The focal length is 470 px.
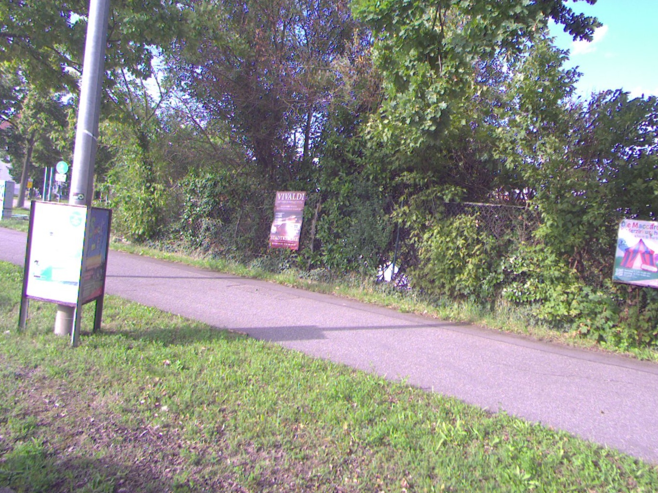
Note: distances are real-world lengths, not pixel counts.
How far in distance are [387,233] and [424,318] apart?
1894 millimetres

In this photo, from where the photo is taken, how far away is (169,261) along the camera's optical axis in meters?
11.7

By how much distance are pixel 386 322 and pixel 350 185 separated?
3346 mm

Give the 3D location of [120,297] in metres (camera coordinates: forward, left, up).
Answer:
(6.99, 2.87, -0.68)

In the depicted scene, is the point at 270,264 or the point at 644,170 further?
the point at 270,264

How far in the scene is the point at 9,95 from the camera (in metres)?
29.4

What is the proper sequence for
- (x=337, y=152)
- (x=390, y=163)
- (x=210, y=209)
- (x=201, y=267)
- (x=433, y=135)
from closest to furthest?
(x=433, y=135)
(x=390, y=163)
(x=337, y=152)
(x=201, y=267)
(x=210, y=209)

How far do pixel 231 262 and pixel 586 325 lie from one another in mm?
7570

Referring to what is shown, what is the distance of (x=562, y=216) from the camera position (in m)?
6.56

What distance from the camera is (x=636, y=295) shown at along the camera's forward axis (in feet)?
20.4

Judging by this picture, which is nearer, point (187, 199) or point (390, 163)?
point (390, 163)

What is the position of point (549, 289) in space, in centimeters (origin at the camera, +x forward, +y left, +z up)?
(676, -329, -62)

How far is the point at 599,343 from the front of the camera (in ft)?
20.3

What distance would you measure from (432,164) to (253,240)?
4893 mm

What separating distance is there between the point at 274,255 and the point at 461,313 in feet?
14.5

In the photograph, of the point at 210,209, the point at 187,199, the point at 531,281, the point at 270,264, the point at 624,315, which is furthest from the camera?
the point at 187,199

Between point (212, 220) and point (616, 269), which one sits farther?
point (212, 220)

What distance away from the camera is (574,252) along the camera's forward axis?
6.49 meters

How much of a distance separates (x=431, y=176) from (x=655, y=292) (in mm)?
3807

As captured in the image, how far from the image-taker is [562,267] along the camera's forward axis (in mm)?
6677

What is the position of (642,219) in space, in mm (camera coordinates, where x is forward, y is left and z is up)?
(6296, -4445, 373)

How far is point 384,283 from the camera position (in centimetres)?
863

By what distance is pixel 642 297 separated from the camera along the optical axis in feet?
19.9
